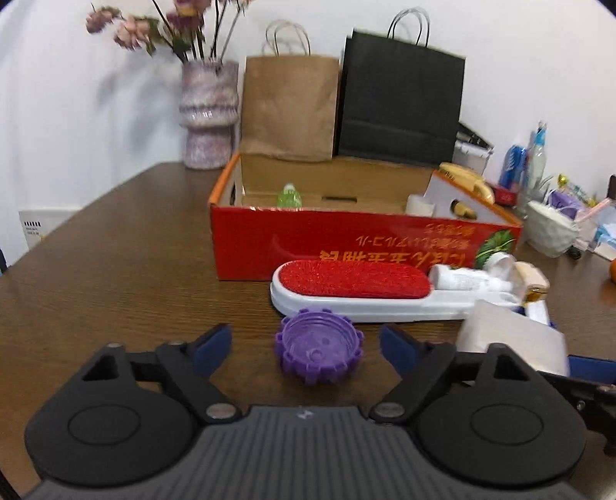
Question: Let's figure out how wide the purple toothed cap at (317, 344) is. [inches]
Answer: 2.0 inches

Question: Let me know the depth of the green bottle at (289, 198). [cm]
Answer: 35.3 centimeters

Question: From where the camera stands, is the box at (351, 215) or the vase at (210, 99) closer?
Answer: The box

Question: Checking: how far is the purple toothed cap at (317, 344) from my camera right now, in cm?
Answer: 16.9 centimeters

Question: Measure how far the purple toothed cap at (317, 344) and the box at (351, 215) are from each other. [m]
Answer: 0.105 meters

